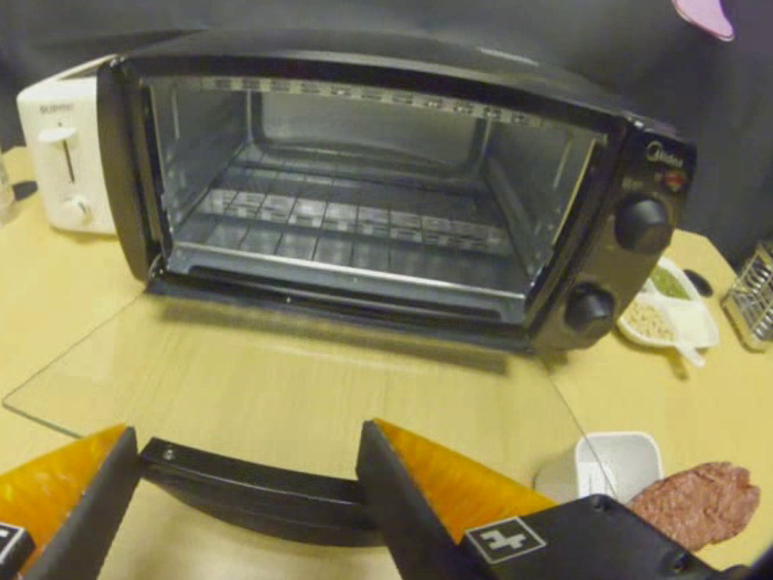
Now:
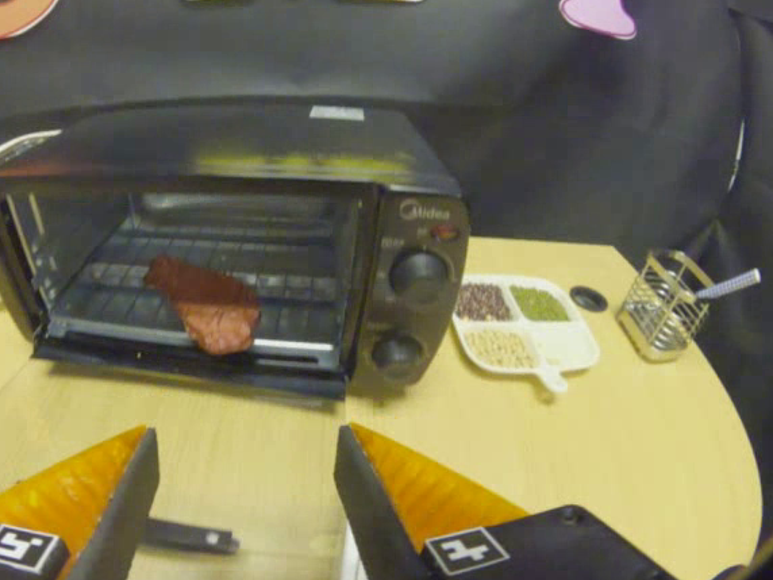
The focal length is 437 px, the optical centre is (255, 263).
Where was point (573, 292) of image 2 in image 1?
[686, 275]
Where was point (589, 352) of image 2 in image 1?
[710, 332]
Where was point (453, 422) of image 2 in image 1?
[612, 390]
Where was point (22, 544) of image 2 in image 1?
on the gripper
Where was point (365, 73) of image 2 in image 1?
[494, 30]
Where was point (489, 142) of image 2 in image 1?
hidden
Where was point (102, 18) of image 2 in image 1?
out of view
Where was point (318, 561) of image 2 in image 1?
hidden
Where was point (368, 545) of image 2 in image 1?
on the gripper
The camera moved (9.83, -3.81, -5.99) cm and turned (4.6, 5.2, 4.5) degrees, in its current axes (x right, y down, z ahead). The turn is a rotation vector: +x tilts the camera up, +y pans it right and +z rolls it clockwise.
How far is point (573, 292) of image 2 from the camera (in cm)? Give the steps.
In image 1: (686, 275)
Lens distortion: too large to triangulate
Depth by eye ~ 42.6 cm
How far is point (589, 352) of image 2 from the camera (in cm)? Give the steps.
In image 1: (710, 332)
Lens distortion: too large to triangulate
Depth by eye ~ 33.7 cm
